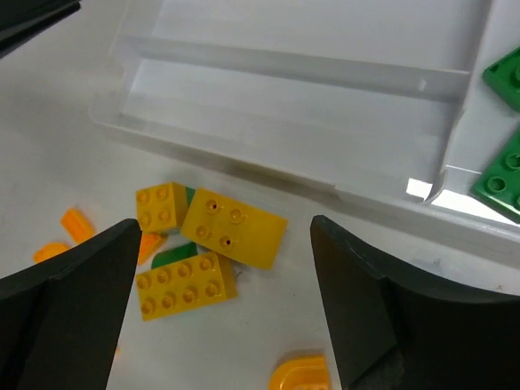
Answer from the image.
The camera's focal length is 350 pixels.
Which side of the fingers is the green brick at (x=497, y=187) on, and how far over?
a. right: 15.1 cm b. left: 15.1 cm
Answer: a
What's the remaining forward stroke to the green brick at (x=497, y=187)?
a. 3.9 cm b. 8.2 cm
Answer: a
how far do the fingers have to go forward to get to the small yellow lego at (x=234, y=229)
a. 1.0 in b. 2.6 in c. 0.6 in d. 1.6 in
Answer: a
